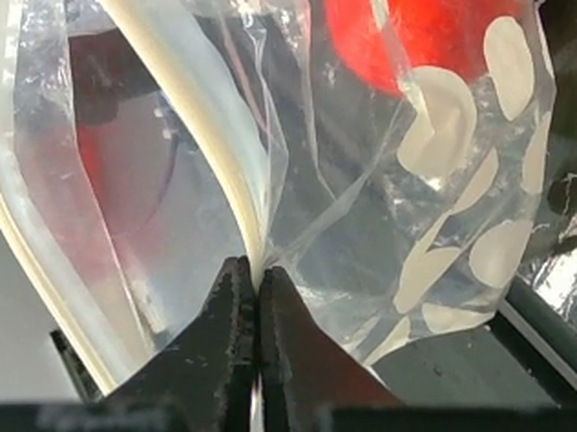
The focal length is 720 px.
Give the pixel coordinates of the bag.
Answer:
(461,154)

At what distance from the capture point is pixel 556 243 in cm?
31.2

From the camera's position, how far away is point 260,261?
0.433 ft

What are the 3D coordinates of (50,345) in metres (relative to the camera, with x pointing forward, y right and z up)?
(2.451, -0.819, -0.444)

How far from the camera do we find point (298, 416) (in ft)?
0.239

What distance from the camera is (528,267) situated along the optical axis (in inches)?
13.07

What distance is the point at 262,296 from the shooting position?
0.124 metres

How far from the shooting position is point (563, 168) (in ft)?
0.961

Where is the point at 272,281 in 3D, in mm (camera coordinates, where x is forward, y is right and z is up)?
(129, -3, -12)

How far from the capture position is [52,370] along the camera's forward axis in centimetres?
241.1

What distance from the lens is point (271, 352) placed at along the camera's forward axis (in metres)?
0.097
